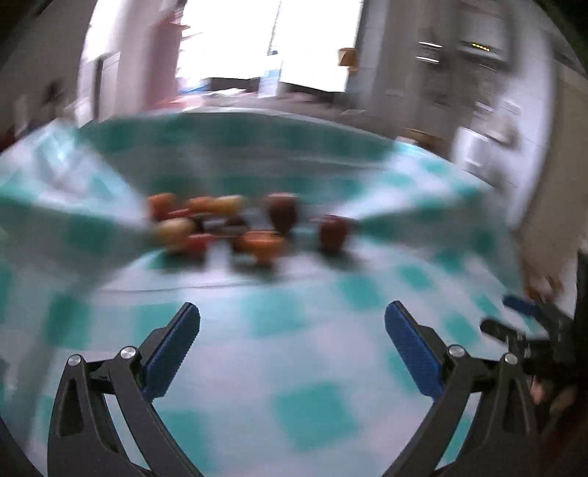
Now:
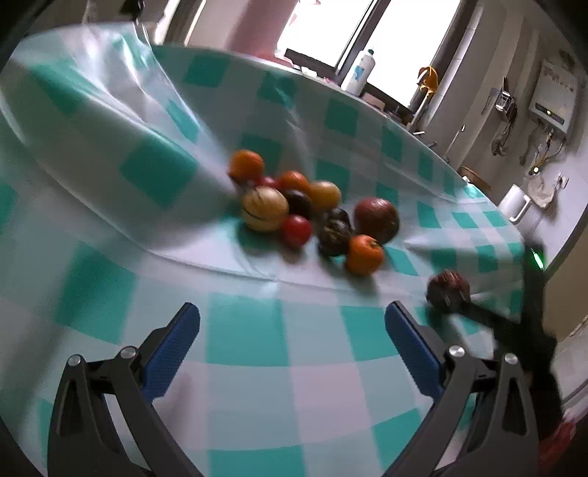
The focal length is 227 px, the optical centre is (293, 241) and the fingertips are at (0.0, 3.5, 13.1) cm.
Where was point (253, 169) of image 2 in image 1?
[164, 206]
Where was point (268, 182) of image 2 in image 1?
[176, 212]
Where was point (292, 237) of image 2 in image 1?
[198, 251]
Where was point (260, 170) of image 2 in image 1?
[170, 205]
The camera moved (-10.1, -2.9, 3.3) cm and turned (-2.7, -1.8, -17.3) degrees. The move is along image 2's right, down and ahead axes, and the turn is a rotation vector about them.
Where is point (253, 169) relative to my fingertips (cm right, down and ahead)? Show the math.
In image 1: (164, 206)
Lens distortion: too large to triangulate
Estimated depth ~ 23.9 cm
Right of the camera ~ -4.4 cm
Down from the camera ~ -7.9 cm
Offset = (right, down, depth) - fingertips = (-4.4, -7.9, 23.9) - (0.0, 3.5, 13.1) = (-4.4, -11.4, 10.8) cm
Between the fingers? no
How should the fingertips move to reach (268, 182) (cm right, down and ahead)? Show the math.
In image 1: (176, 212)
Lens distortion: too large to triangulate
Estimated depth ~ 24.8 cm
Right of the camera ~ -2.8 cm
Down from the camera ~ -6.6 cm
Offset = (right, down, depth) - fingertips = (-2.8, -6.6, 24.8) - (0.0, 3.5, 13.1) = (-2.8, -10.1, 11.7) cm
Between the fingers? no
